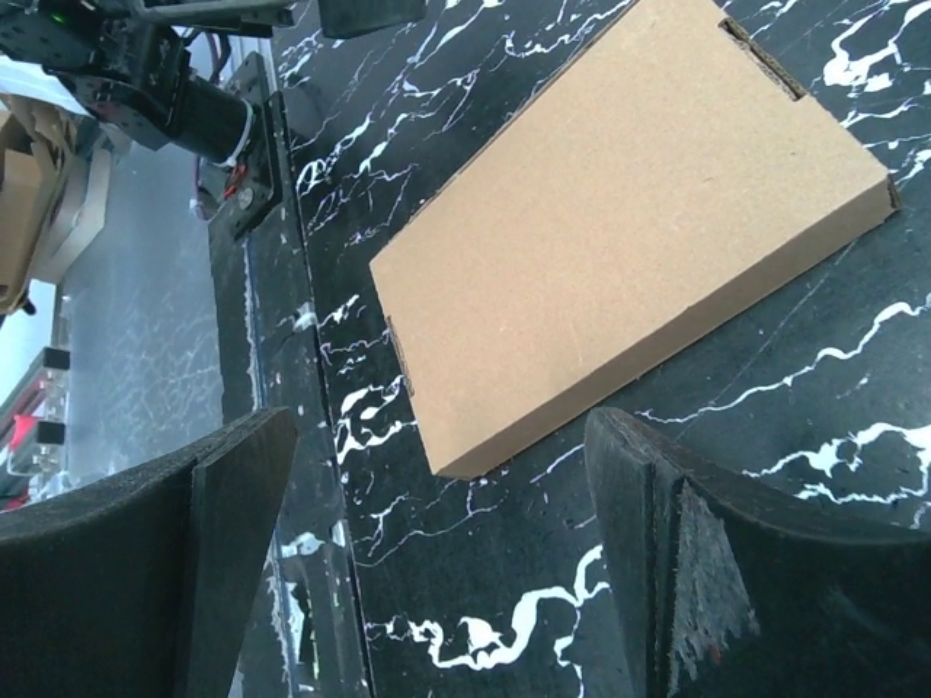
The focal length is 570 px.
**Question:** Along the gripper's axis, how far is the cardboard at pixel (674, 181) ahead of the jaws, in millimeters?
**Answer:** 102 mm more.

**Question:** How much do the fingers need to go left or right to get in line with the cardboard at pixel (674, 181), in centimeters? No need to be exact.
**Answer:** 9 cm to the right.

